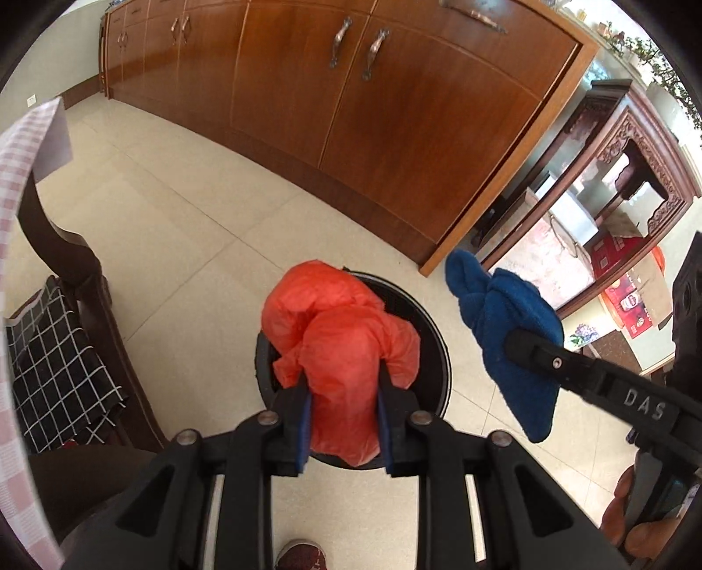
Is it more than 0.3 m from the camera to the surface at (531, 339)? No.
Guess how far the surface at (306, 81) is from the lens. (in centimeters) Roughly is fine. 49 cm.
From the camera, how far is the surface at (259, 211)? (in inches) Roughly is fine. 27 in.
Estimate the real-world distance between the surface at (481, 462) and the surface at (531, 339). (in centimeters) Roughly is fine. 9 cm.
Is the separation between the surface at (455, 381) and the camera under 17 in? No.
